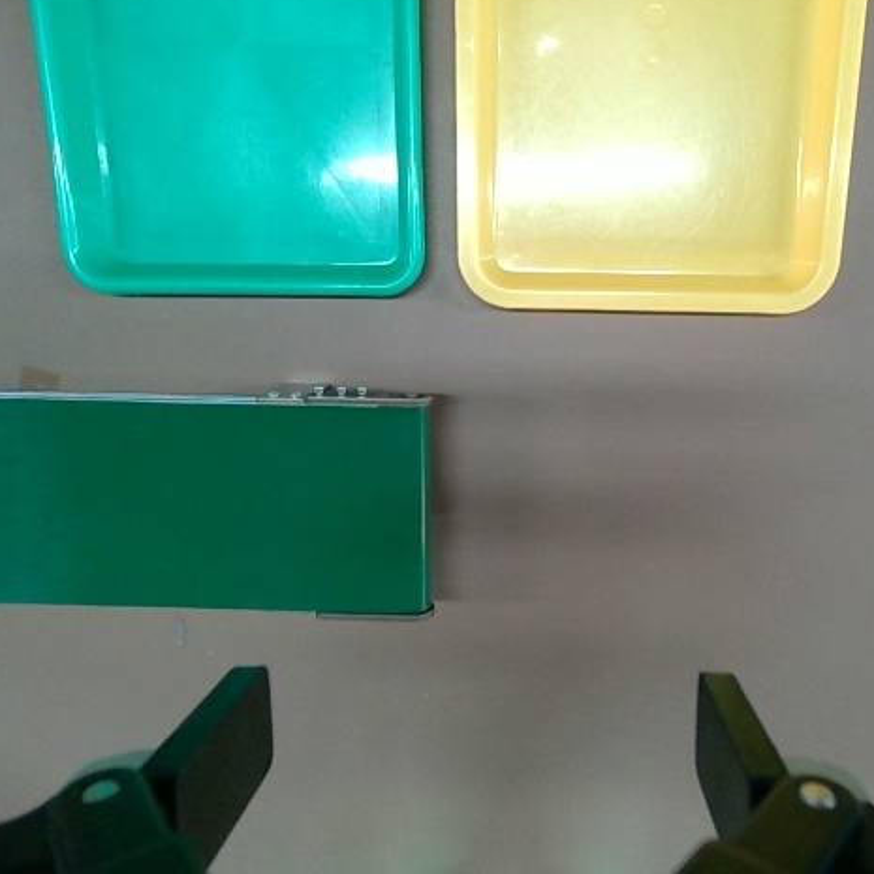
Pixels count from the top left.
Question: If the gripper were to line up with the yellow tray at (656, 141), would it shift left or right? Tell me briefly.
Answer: Right!

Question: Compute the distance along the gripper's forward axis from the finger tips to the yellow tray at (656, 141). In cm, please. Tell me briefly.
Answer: About 37.4 centimeters.

